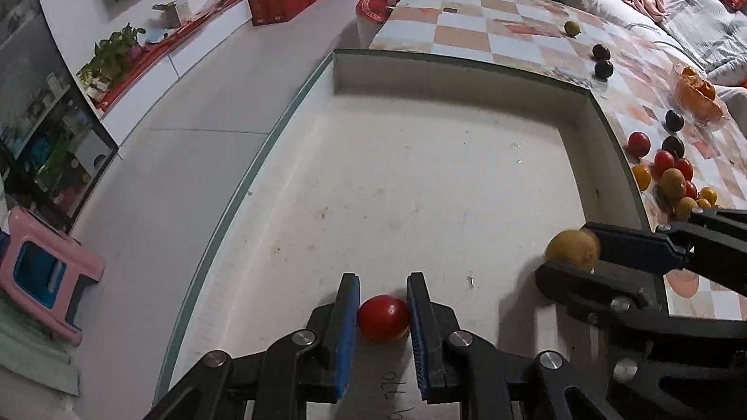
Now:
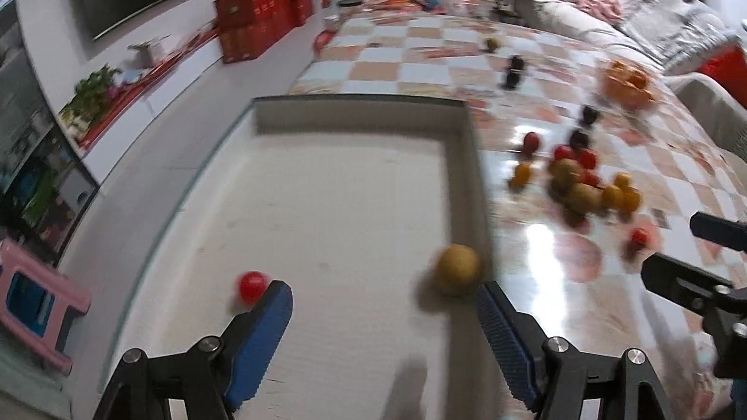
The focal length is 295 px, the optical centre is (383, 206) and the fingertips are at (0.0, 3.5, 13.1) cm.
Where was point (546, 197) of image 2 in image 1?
[656, 205]
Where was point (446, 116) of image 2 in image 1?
[562, 101]
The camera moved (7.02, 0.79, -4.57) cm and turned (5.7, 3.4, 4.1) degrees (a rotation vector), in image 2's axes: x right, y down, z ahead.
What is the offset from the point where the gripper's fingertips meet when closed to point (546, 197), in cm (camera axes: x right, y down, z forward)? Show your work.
Match in image 1: (656, 205)
Lens distortion: too large to triangulate
Depth ≈ 21.4 cm
Right of the camera ≈ 13.2 cm
Down from the camera ≈ -0.8 cm
From the fingertips = (right, down, depth) - fingertips = (13.2, -0.8, 21.4) - (0.0, 3.5, 13.1) = (13.2, -4.3, 8.3) cm
Between the fingers? no
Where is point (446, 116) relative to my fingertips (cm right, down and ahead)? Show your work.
Match in image 1: (562, 101)
Lens distortion: too large to triangulate
Depth ≈ 25.1 cm
Right of the camera ≈ 5.6 cm
Down from the camera ≈ -8.1 cm
From the fingertips = (right, down, depth) - fingertips = (5.6, -8.1, 25.1) - (0.0, 3.5, 13.1) = (5.6, -11.6, 12.0) cm
Between the fingers? no
